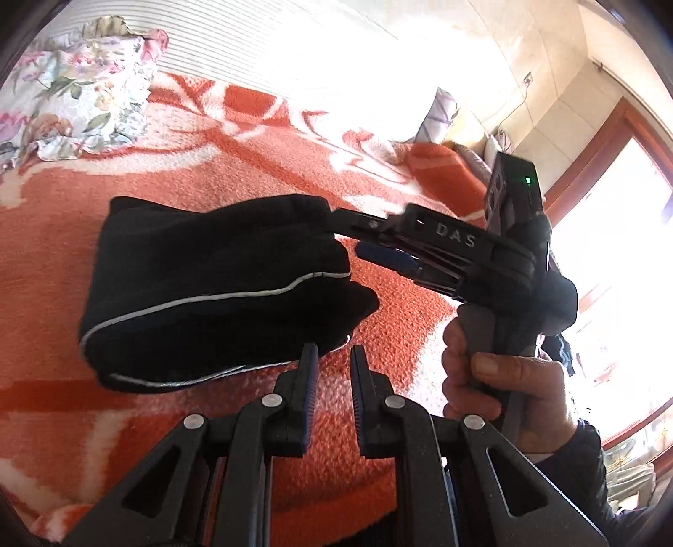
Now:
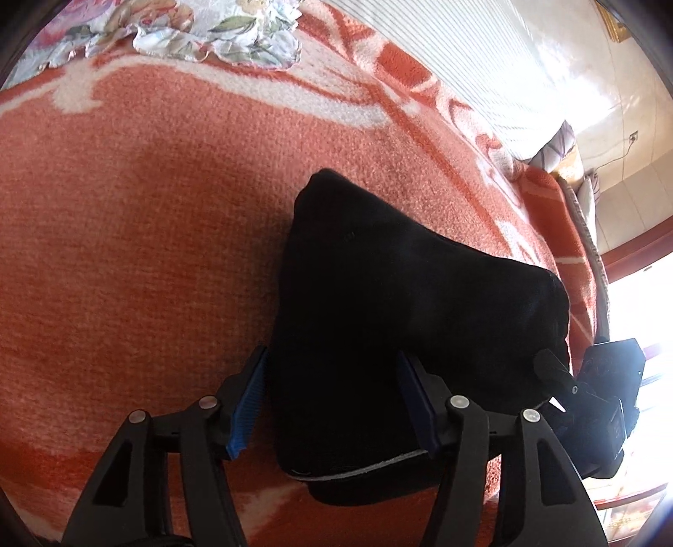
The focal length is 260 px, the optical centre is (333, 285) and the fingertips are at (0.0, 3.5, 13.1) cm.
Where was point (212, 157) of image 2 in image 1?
[80, 218]
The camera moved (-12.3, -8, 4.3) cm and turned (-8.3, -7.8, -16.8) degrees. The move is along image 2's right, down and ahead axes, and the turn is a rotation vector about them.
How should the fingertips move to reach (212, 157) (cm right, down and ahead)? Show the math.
Match in image 1: (80, 218)
Lens distortion: too large to triangulate
Depth by eye ≈ 12.6 cm
Right of the camera ≈ -7.0 cm
Down from the camera ≈ -7.4 cm
From the fingertips = (right, down, depth) − fingertips = (-7.0, -7.4, 12.6) − (0.0, 3.5, 13.1) = (-7.0, -10.9, -0.5) cm
Would the fingertips close on that exact spot? no
